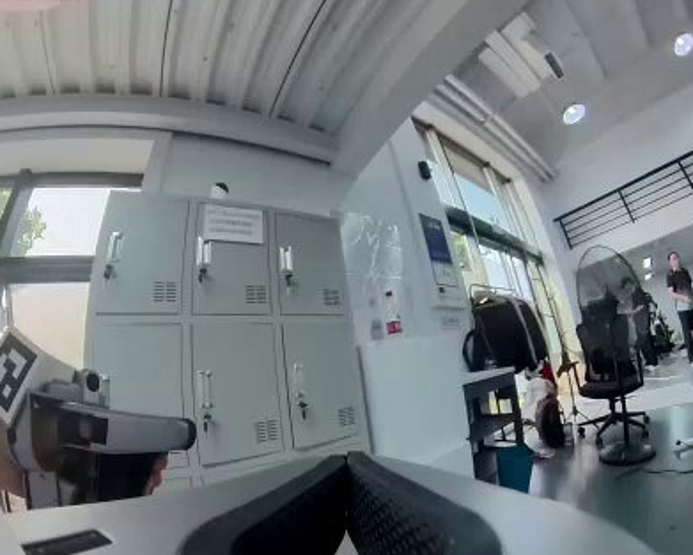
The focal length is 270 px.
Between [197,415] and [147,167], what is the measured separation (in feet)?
4.486

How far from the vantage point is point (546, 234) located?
476.0cm

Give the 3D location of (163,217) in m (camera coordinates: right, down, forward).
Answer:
(-0.615, -0.222, 0.816)

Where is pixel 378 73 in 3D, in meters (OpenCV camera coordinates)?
(0.197, -1.291, 1.524)

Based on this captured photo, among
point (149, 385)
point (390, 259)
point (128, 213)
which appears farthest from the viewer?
point (390, 259)

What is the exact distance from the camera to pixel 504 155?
15.926 feet

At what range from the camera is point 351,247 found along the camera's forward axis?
1.262 m

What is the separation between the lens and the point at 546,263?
469.6cm

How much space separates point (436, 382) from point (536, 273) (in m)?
4.423

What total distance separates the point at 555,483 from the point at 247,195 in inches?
101.70

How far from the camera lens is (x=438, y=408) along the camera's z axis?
1.018 meters

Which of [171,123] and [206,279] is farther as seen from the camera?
[171,123]

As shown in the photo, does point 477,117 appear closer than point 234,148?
No

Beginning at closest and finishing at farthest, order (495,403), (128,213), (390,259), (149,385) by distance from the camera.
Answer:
(149,385), (128,213), (390,259), (495,403)

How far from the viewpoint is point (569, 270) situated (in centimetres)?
482.4

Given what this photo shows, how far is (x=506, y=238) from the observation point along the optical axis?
390.0 centimetres

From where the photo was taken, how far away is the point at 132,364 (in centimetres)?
60.4

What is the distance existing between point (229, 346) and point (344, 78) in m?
1.761

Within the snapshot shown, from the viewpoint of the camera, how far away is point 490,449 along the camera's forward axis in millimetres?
1550

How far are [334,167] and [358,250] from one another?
984 millimetres

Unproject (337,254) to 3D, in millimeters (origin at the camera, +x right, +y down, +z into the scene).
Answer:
(-37, -97, 1125)

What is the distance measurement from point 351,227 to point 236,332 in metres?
0.762

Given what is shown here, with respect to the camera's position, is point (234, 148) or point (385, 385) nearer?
point (385, 385)
